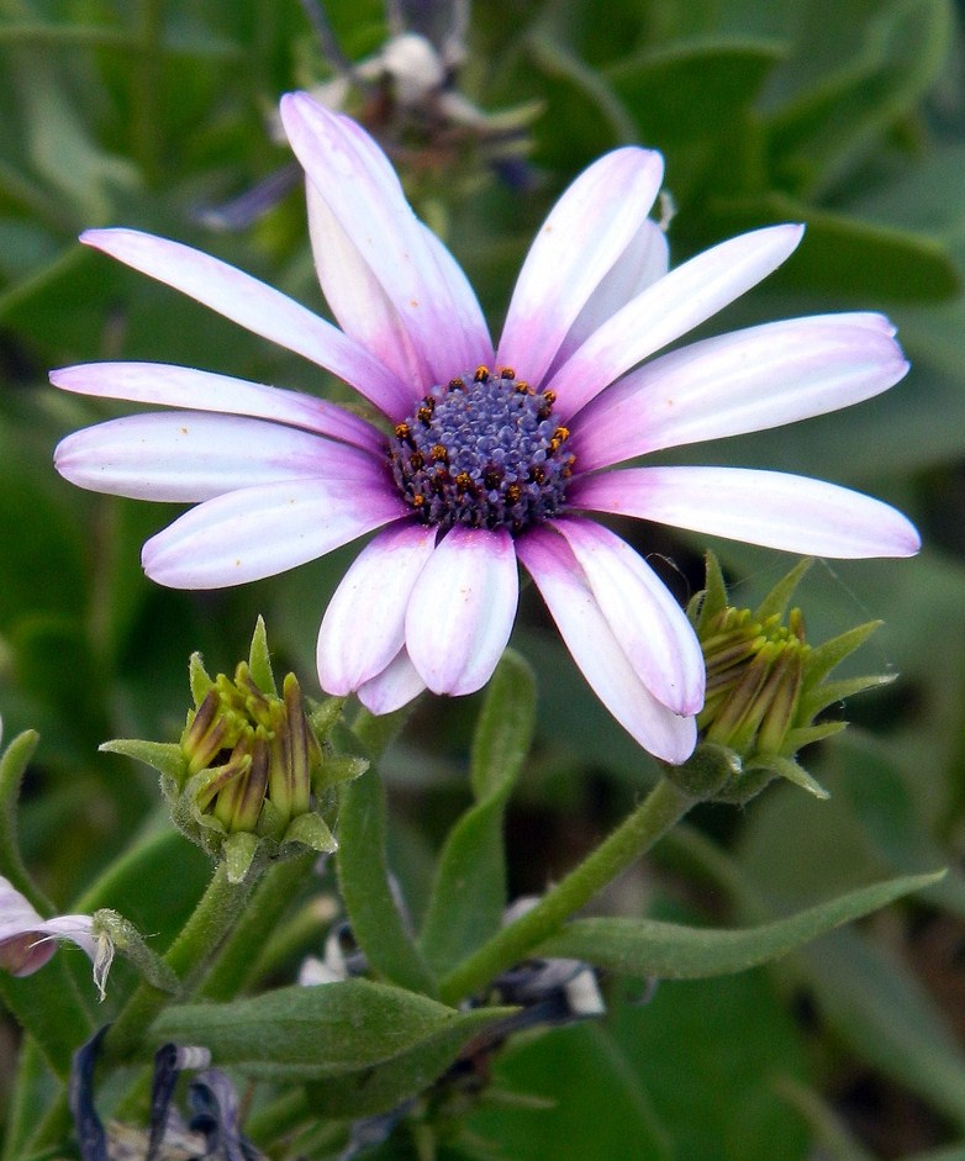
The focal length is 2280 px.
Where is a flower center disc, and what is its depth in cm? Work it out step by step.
Position in the image: (483, 453)
Edge pixels: (389, 458), (571, 453)
Size in pixels = sqrt((571 - 389)**2 + (458 - 453)**2) = 182 px
Real size ~ 1.4 cm
Distance from the camera = focal length * real size / size in pixels = 2280 * 1.4 / 182 = 17.5 cm
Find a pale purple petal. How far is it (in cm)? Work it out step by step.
Position in the image: (753, 510)
Edge pixels: (575, 483), (918, 537)
Size in pixels = sqrt((918 - 575)**2 + (537 - 483)**2) = 347 px
Real size ~ 2.3 cm
Distance from the camera = focal length * real size / size in pixels = 2280 * 2.3 / 347 = 15.1 cm
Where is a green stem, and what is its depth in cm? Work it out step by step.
Position in the image: (570, 892)
Edge pixels: (444, 1001), (684, 793)
Size in pixels = sqrt((684 - 444)**2 + (1001 - 793)**2) = 318 px
Real size ~ 2.3 cm
Distance from the camera = focal length * real size / size in pixels = 2280 * 2.3 / 318 = 16.5 cm
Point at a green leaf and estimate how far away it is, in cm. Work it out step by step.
Position in the image: (715, 945)
Edge pixels: (537, 953), (940, 875)
Size in pixels = sqrt((940 - 537)**2 + (953 - 875)**2) = 410 px
Real size ~ 3.0 cm
Distance from the camera = focal length * real size / size in pixels = 2280 * 3.0 / 410 = 16.7 cm
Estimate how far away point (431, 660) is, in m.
0.143
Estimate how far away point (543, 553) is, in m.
0.159
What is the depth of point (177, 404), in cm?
14.9
